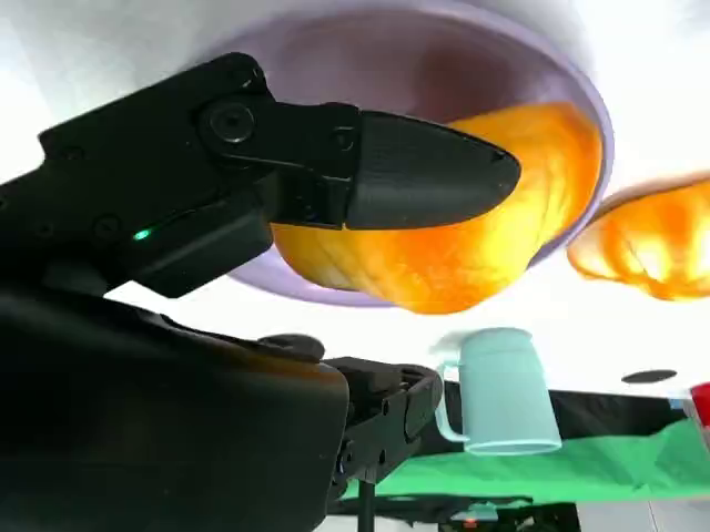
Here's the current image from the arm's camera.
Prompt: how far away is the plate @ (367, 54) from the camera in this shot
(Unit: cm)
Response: Maybe 15.7 cm.

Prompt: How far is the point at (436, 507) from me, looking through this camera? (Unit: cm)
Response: Around 117.0 cm.

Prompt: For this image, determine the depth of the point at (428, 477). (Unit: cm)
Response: Maybe 73.7 cm.

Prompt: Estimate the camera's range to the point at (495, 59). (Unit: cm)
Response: The point at (495, 59) sits about 15.0 cm away.

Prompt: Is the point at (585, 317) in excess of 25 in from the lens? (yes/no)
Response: No.

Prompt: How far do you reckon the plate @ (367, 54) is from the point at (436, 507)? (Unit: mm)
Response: 1263 mm

